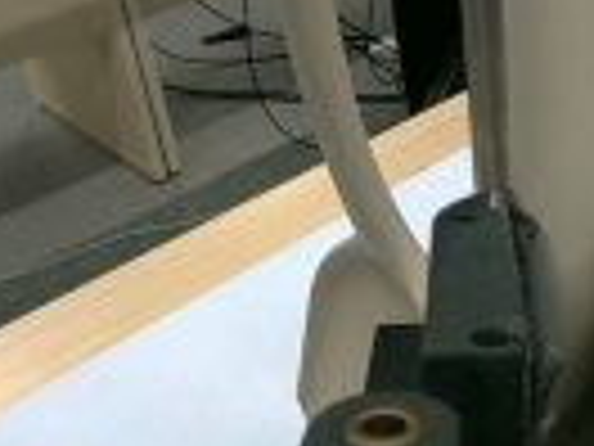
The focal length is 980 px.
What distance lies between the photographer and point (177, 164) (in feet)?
6.23

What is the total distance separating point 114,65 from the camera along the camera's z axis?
5.874ft

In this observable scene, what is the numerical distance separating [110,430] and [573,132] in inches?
16.05

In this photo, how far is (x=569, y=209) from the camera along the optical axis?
0.302 feet

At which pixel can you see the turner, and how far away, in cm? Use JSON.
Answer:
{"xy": [578, 223], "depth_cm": 9.2}

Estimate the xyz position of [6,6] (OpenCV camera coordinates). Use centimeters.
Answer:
(-43.2, -33.2, 160.6)

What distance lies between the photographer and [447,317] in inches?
3.19

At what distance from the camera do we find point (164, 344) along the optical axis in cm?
51.3

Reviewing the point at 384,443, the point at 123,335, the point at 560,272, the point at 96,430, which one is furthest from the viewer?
the point at 123,335

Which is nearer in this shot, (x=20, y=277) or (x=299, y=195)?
(x=299, y=195)

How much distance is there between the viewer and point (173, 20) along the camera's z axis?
2477 millimetres

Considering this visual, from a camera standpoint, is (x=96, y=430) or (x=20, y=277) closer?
(x=96, y=430)

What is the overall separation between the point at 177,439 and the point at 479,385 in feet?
1.30

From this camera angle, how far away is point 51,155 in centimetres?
203.1

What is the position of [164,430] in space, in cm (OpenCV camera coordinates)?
(-5.7, 9.3, 46.3)

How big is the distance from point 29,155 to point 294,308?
1.61 metres

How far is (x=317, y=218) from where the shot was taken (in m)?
0.61

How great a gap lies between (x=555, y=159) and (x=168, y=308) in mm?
479
